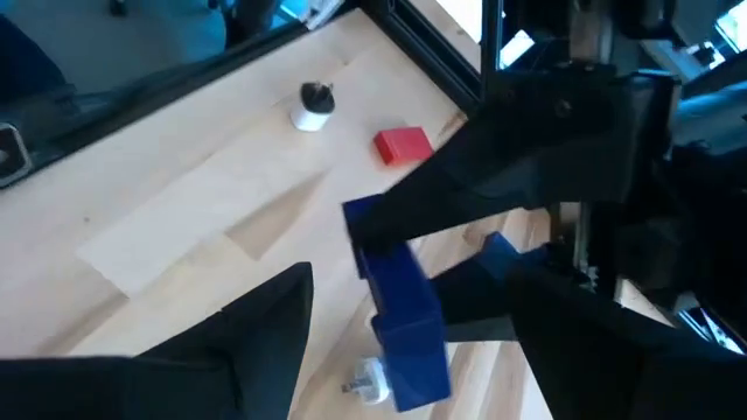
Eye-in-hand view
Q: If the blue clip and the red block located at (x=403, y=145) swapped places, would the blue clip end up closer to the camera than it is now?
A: No.
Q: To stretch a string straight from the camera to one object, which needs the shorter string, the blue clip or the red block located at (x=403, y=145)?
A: The blue clip.
